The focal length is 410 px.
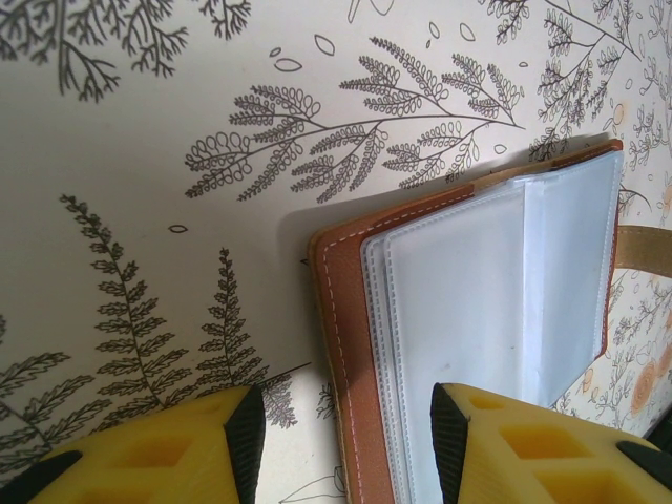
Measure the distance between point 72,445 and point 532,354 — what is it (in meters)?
0.145

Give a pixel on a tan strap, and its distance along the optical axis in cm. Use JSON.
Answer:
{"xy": [642, 249], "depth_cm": 18.6}

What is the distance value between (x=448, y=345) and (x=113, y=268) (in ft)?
0.293

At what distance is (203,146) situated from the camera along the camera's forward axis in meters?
0.076

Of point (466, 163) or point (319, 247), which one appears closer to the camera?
point (319, 247)

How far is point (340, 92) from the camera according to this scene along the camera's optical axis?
92mm

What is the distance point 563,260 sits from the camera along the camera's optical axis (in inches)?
5.96

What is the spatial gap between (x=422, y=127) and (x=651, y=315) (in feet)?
0.805

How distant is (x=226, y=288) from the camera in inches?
3.34

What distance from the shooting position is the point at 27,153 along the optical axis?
61mm

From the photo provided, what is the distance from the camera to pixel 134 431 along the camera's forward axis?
0.228 feet

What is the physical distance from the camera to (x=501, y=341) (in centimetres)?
13.7

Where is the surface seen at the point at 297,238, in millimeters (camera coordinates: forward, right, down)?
(93, -9, -3)

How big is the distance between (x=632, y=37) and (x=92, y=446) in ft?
0.744

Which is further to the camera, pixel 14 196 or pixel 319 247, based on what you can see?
pixel 319 247

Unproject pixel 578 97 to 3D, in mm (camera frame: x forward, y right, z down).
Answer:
(152, 90, -59)

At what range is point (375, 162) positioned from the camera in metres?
0.102

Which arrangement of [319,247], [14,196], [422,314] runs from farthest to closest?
[422,314] > [319,247] > [14,196]
